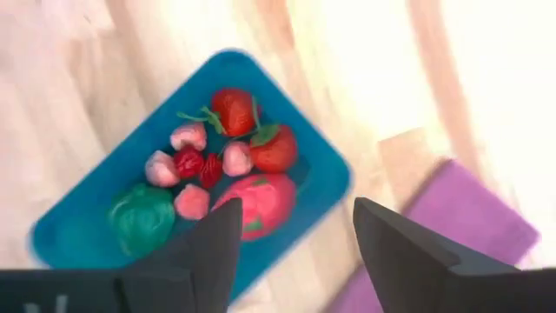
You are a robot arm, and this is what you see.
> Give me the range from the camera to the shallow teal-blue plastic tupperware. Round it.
23 cm
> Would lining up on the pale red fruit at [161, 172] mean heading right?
nope
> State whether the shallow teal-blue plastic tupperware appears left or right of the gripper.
left
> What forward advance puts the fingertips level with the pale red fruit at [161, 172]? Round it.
9 cm
